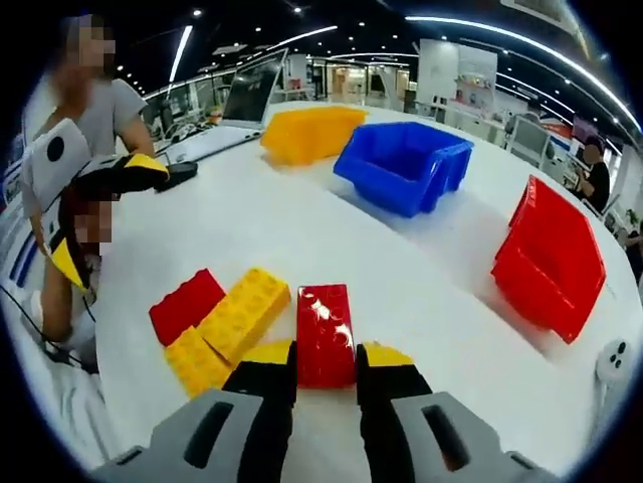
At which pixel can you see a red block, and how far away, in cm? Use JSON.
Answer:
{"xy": [324, 327], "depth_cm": 11.1}

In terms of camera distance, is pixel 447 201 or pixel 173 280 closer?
pixel 173 280

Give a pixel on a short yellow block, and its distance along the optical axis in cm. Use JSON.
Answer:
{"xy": [196, 362], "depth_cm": 9.0}

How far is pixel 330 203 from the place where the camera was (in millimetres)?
237

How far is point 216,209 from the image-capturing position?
238 millimetres

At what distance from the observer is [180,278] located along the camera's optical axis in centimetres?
16.0

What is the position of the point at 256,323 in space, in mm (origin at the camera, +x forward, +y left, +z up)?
(114, 41, -47)

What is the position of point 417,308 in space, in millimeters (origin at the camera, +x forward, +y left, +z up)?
(139, -66, -47)

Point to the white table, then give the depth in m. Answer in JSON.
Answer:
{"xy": [301, 231], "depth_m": 0.202}

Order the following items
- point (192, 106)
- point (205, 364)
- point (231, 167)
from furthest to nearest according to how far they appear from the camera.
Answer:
point (192, 106) > point (231, 167) > point (205, 364)

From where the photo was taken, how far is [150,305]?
5.37 inches

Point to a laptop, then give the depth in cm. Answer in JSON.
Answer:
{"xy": [251, 96], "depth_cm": 47.4}

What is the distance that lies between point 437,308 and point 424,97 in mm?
5412

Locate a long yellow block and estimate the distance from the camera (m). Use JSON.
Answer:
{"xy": [243, 310], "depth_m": 0.118}

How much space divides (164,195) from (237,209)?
19.0 centimetres

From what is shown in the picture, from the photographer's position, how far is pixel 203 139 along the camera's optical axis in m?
0.513

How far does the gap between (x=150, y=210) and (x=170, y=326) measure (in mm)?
255

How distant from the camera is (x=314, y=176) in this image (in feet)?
0.947

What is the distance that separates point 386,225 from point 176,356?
20.8cm

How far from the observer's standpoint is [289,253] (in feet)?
0.599

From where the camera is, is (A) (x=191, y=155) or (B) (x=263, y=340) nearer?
(B) (x=263, y=340)

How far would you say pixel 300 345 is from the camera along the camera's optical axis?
0.105 m
